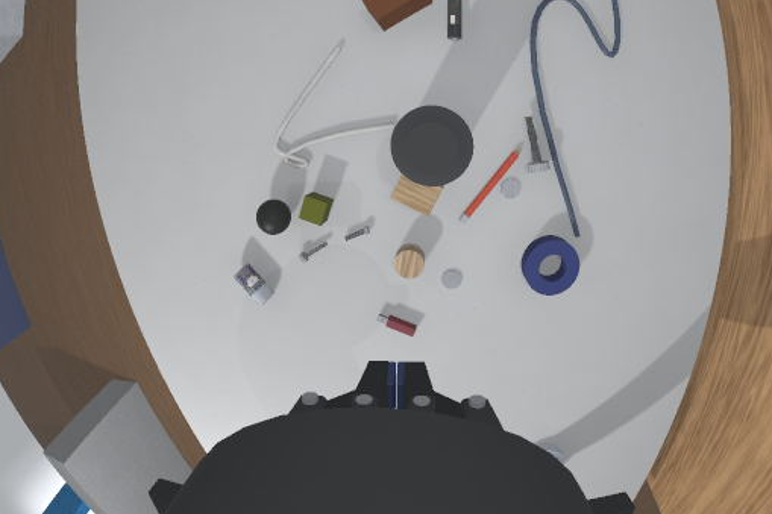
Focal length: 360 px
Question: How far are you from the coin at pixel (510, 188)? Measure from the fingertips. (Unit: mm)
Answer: roughly 295 millimetres

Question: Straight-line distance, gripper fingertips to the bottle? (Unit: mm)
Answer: roughly 129 millimetres

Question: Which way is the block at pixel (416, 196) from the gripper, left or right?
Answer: right

